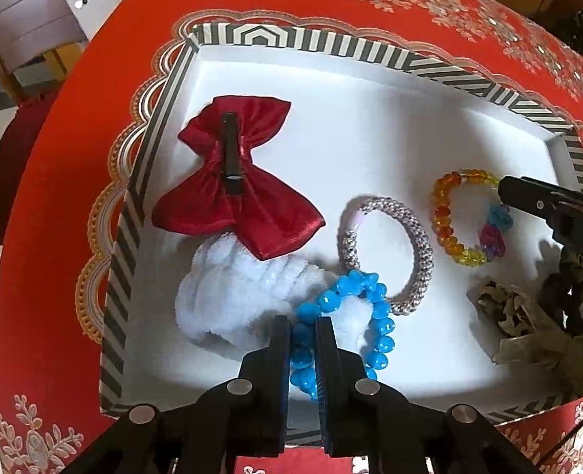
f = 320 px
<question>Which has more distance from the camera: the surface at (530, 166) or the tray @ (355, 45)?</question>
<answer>The surface at (530, 166) is more distant.</answer>
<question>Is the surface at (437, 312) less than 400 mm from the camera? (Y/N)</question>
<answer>Y</answer>
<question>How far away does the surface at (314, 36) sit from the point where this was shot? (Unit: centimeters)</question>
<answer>About 17.3 cm from the camera.</answer>
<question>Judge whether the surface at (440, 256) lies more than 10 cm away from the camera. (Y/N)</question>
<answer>Y</answer>
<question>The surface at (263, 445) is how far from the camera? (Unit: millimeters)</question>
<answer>64 mm, roughly.</answer>
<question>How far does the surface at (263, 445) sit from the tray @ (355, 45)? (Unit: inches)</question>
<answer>Looks like 8.4 in.</answer>
